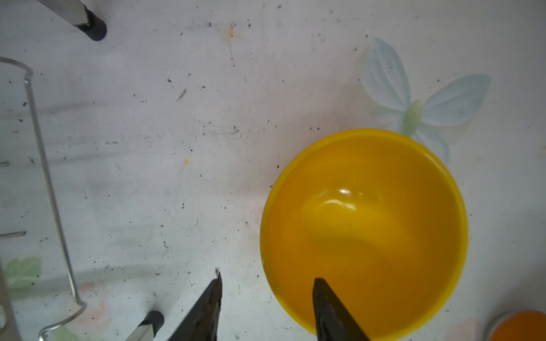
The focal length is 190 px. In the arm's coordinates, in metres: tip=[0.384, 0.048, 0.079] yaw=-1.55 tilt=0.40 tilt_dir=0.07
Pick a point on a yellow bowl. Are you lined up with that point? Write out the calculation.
Yellow bowl: at (363, 232)
Spot straight below the gripper: (266, 273)
Gap right in the image ≈ 0.075 m
Gap up in the image ≈ 0.008 m
Image right, in the arm's axes = (cos(yaw), sin(yaw)) = (cos(-1.55), sin(-1.55)) = (0.021, -1.000)
Image up, in the arm's axes = (-sin(yaw), cos(yaw)) = (1.000, 0.021)
Move = gap right * image right + gap up * image up = 0.075 * (0.021, -1.000) + 0.008 * (1.000, 0.021) = (0.010, -0.075) m
Target = tip + move = (0.384, 0.048) + (0.010, -0.075) = (0.394, -0.027) m
Length of the move = sqrt(0.010^2 + (-0.075)^2) = 0.076 m
Lined up (within 0.02 m)? 0.076 >= 0.02, so no
